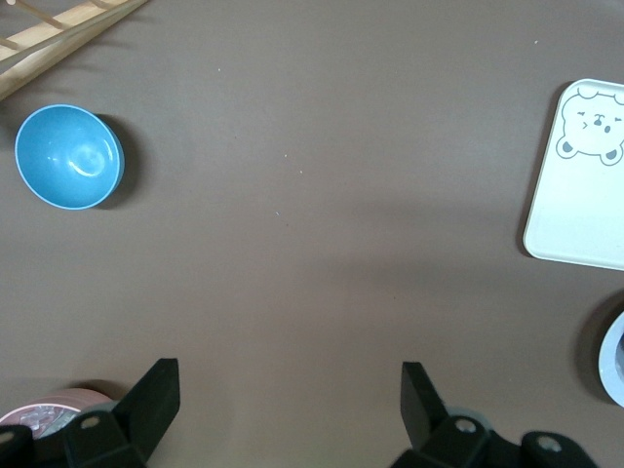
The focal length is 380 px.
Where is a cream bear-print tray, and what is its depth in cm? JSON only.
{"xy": [575, 226], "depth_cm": 58.4}
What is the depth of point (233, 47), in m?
0.521
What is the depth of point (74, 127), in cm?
50.9
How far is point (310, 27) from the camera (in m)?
0.520
